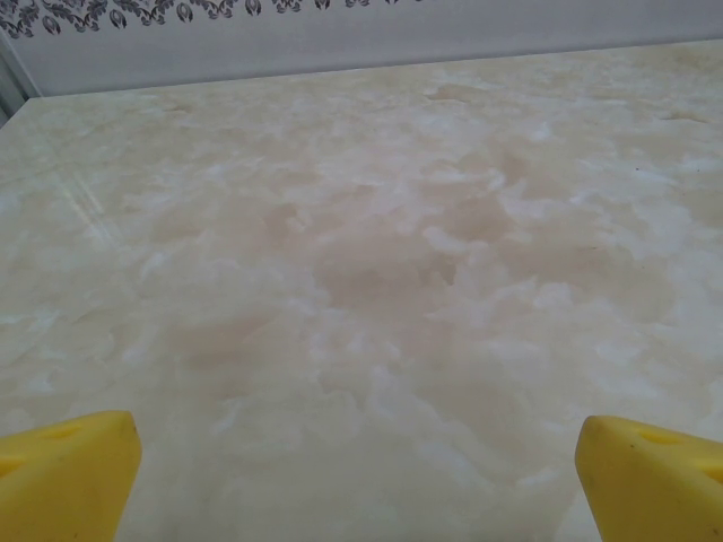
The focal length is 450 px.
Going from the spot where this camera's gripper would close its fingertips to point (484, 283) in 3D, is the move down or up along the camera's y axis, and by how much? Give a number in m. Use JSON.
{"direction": "up", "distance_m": 0.030}

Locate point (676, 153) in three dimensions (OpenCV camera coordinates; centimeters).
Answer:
(19.8, -7.5, 27.0)

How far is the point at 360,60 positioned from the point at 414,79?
7.8 cm

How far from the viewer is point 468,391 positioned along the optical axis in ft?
0.59

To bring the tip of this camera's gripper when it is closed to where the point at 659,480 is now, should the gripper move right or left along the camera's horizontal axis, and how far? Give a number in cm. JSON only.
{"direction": "right", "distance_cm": 4.8}

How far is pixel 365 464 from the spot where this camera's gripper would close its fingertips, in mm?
78

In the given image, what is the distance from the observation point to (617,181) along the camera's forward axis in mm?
256

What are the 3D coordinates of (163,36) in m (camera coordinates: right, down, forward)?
(-0.170, -0.213, 0.393)

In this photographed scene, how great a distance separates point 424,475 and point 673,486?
0.339 ft

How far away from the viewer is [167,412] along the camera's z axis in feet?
0.60

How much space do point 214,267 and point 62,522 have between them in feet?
0.56

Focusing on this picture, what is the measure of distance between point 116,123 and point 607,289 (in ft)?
1.18

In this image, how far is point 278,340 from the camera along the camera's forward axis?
202mm

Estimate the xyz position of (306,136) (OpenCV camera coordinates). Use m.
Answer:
(-0.034, -0.098, 0.313)

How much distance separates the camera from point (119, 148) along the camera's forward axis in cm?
32.2

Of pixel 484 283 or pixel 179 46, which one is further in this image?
pixel 179 46

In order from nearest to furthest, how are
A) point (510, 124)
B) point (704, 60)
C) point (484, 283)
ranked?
point (484, 283) < point (510, 124) < point (704, 60)

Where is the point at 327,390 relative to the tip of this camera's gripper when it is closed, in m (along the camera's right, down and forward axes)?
(-0.012, 0.013, 0.090)

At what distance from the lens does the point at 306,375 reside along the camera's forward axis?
0.620 feet

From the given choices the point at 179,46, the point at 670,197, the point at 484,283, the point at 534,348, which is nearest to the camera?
the point at 534,348

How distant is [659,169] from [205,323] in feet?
0.89

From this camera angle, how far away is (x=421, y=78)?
35.9 centimetres

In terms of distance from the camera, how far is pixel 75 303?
22.5 centimetres

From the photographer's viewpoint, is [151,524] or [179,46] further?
[179,46]

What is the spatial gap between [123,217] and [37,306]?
0.230ft

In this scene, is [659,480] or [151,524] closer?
[659,480]

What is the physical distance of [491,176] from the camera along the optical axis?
26.7 cm
